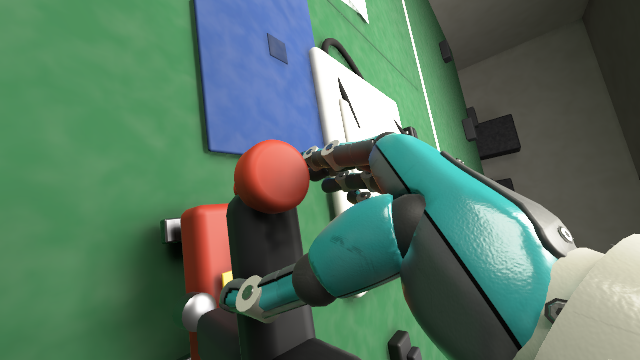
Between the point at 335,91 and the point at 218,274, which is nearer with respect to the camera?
the point at 218,274

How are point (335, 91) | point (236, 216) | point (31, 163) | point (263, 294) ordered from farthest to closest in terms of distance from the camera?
point (335, 91) > point (31, 163) > point (236, 216) > point (263, 294)

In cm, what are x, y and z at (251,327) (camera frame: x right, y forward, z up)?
(-2.5, 9.3, -5.5)

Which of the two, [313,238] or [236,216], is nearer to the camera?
[236,216]

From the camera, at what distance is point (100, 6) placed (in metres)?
0.297

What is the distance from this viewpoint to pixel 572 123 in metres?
5.501

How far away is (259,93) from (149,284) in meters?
0.336

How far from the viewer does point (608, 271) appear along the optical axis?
0.104 feet

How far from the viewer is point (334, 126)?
588 mm

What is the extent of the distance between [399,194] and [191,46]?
43.5cm

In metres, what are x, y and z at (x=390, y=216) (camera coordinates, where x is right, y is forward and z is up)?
(0.016, 0.057, -0.008)

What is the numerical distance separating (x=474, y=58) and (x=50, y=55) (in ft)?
26.307

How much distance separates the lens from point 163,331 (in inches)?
10.86

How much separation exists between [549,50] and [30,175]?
8.384 meters

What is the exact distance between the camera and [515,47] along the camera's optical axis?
6137mm

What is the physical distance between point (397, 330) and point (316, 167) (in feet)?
2.368

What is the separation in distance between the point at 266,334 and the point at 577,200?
776.5cm

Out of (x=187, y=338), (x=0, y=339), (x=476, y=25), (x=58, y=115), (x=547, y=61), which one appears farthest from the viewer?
(x=547, y=61)

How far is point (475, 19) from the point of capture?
16.227ft

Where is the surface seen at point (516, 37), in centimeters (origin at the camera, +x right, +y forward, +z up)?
(454.5, 577.3, 329.6)

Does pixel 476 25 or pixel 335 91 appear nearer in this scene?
pixel 335 91

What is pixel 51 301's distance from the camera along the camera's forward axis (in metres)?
0.218

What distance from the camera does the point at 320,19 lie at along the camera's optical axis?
0.735 meters
